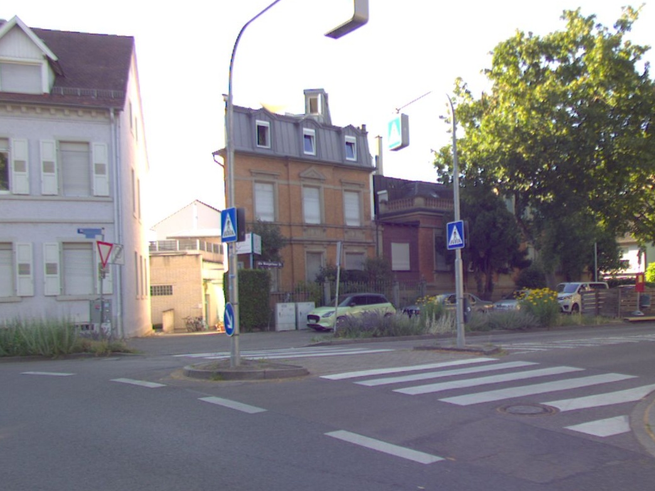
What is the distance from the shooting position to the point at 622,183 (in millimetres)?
23388

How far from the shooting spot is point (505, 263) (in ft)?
111

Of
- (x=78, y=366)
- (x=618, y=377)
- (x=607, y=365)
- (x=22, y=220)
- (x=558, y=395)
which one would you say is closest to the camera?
(x=558, y=395)

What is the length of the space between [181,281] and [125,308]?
24.5 meters

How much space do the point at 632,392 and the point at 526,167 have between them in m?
13.9

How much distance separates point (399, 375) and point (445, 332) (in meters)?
9.75

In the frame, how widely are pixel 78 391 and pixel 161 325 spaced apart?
33596 millimetres

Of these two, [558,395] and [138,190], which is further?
[138,190]

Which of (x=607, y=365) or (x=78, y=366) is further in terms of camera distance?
(x=78, y=366)

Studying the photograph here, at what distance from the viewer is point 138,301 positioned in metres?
29.8

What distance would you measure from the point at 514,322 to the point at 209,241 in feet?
156

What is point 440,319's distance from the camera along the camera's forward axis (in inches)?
814

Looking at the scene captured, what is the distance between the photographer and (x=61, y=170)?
2442 centimetres

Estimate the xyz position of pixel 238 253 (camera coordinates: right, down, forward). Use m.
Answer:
(-3.59, 0.36, 26.54)

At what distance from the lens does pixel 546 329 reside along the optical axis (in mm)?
21114

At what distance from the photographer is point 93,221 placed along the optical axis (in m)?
24.3

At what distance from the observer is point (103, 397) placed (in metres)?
9.50

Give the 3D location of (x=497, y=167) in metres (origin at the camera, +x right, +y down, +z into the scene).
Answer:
(5.87, -2.59, 21.17)

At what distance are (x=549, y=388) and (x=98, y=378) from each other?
787cm

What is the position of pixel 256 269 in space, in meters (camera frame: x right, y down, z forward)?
(-3.17, 1.13, 29.54)

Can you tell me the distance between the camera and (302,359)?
13.9m

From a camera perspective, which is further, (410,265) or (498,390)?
(410,265)

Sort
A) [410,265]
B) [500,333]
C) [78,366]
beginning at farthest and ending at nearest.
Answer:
[410,265], [500,333], [78,366]
